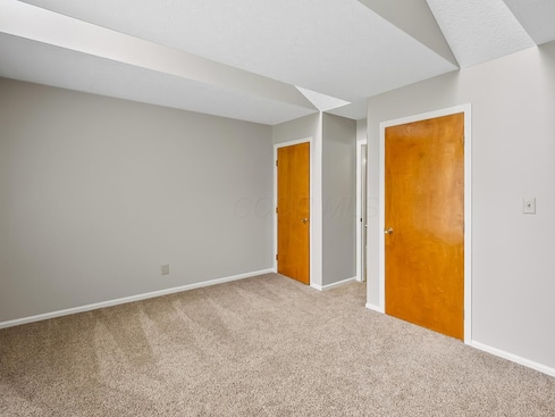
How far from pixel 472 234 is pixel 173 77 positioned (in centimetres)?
298

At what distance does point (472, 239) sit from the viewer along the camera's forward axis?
7.73ft

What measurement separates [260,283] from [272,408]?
248 centimetres

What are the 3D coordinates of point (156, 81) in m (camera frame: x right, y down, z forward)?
(-1.13, -1.21, 2.96)

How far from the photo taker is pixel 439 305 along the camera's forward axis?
2.61 metres

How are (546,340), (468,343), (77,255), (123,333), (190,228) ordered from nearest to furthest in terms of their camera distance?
(546,340) < (468,343) < (123,333) < (77,255) < (190,228)

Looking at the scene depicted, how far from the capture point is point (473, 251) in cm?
235

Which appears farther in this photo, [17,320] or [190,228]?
[190,228]

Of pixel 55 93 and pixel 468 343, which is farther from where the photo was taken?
pixel 55 93

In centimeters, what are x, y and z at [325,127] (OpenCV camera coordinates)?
(65, -107, 392)

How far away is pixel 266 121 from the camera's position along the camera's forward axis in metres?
4.47

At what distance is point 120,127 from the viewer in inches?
141

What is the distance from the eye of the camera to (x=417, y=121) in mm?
2714

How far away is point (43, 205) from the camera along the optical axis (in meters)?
3.23

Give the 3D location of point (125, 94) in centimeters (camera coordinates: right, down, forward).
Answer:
(-162, -123, 342)

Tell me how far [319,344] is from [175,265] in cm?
226

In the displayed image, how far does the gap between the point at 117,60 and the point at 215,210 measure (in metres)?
2.19

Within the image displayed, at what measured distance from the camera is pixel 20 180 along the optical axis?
3.12 m

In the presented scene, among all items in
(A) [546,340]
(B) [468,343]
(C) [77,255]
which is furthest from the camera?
(C) [77,255]

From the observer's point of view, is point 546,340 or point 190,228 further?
point 190,228

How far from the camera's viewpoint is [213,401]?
6.23 feet

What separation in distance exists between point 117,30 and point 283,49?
1112 millimetres

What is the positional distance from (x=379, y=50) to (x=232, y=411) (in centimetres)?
258
